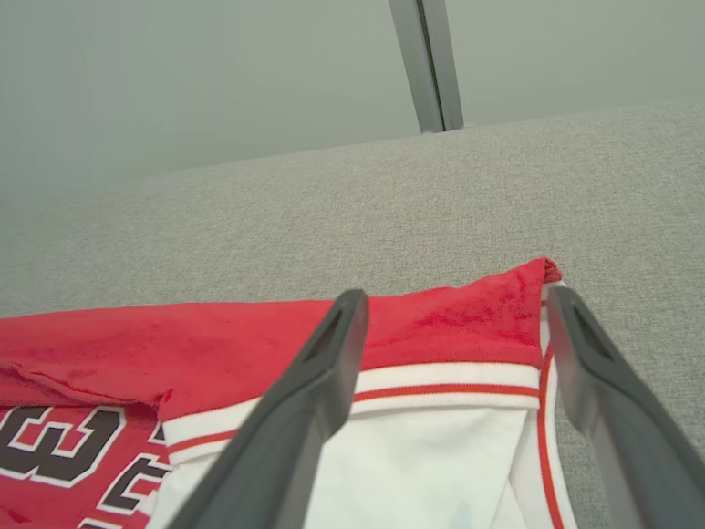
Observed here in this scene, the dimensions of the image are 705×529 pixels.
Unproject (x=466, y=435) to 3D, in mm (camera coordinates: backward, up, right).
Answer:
(-171, -67, 44)

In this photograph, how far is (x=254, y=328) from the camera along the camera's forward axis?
244mm

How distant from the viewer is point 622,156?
29.9 cm

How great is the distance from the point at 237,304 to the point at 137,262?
14.3cm

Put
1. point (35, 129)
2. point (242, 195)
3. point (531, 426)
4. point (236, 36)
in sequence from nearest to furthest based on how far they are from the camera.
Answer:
point (531, 426) < point (242, 195) < point (236, 36) < point (35, 129)

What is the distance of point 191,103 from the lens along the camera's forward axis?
804 millimetres

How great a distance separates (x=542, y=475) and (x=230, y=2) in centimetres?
73.1

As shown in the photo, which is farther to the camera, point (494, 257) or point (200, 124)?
point (200, 124)

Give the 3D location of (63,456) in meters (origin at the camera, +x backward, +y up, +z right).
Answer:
(-0.243, -0.093, -0.138)

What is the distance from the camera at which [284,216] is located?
362 millimetres

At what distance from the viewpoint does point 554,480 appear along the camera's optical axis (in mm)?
154

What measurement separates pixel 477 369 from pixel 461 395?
0.040ft

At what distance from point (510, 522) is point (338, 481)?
67mm

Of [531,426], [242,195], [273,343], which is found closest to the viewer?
[531,426]

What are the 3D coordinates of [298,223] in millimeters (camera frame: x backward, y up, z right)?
(-345, 30, -38)

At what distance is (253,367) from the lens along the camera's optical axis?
0.733 ft

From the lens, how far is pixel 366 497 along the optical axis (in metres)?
0.170

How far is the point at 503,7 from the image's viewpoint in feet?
1.899

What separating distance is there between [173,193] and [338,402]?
1.404 feet

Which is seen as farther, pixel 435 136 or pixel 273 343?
pixel 435 136

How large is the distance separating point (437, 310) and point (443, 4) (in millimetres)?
555

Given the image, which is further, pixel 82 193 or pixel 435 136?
pixel 82 193

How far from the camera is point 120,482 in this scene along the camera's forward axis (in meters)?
0.223
